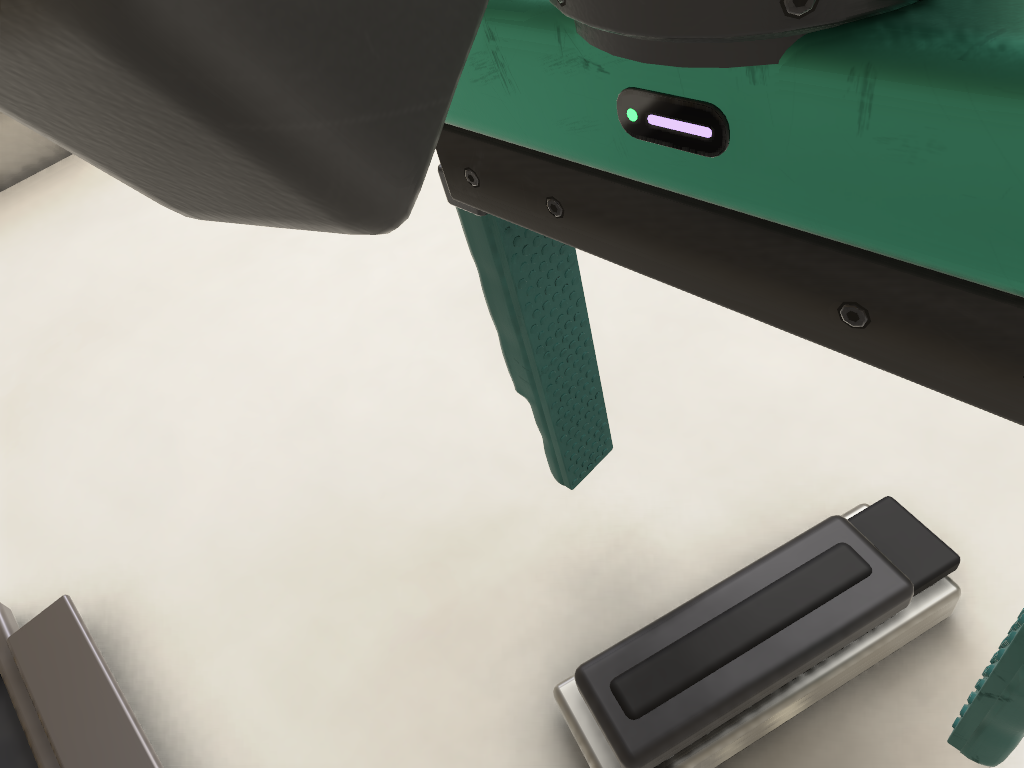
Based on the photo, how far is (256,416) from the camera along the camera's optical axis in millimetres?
381

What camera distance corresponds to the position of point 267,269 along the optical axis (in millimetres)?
479

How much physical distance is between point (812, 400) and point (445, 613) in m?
0.18

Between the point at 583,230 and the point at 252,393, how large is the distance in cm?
30.4

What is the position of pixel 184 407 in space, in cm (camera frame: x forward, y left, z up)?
(39.9, 18.1, -1.3)

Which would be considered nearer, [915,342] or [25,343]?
[915,342]

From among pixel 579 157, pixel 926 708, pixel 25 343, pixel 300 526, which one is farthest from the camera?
pixel 25 343

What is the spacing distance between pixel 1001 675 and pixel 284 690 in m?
0.23

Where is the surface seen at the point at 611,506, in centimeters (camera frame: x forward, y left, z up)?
(29.7, -4.1, -5.1)

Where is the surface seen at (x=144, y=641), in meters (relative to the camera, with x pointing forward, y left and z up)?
(0.300, 0.153, -0.107)

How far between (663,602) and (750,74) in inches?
8.40

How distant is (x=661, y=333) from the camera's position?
361 millimetres

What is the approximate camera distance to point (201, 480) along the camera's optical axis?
0.36 m

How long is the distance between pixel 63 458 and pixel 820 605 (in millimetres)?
379

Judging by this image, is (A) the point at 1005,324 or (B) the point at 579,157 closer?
(A) the point at 1005,324

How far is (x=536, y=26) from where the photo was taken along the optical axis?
0.11 meters

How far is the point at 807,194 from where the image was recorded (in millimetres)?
94

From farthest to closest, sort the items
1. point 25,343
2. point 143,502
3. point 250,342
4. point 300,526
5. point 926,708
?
point 25,343 → point 250,342 → point 143,502 → point 300,526 → point 926,708

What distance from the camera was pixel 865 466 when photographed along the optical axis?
286mm

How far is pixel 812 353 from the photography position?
0.33 meters

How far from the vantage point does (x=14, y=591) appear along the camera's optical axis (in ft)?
1.09

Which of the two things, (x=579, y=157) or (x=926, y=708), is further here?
(x=926, y=708)
